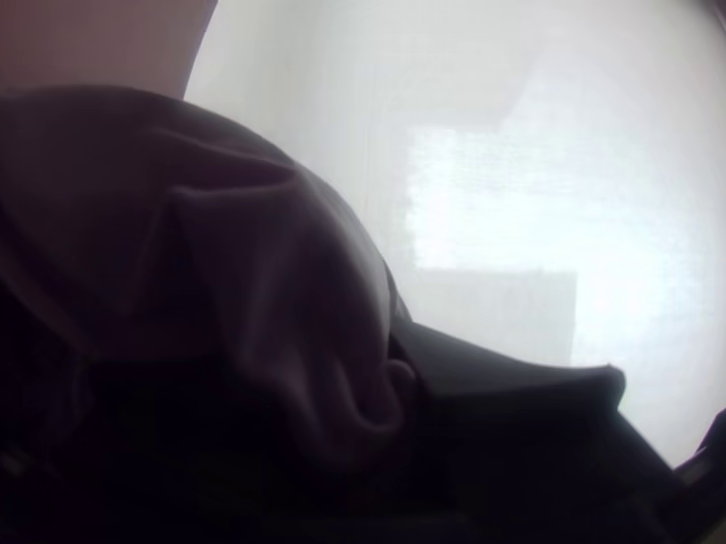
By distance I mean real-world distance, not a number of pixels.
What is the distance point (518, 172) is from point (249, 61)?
42.1 cm

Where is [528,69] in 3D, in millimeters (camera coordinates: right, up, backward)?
(249, 292, -403)

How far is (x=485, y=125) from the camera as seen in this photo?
406 millimetres

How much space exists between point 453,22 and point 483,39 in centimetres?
5.5

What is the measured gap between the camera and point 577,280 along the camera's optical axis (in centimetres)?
38.9

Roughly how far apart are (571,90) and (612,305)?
1.052 ft

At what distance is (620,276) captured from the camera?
38.3cm

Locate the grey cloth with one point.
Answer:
[279, 241]

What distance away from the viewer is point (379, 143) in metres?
0.416

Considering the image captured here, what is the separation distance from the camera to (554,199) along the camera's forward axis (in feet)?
1.298

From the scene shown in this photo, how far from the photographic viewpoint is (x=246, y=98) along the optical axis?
0.429 meters

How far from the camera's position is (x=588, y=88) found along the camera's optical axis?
39.5 cm

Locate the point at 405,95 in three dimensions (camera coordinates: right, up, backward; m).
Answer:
(0.058, 0.234, -0.415)

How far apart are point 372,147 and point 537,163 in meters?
0.221

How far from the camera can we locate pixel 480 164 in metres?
0.405
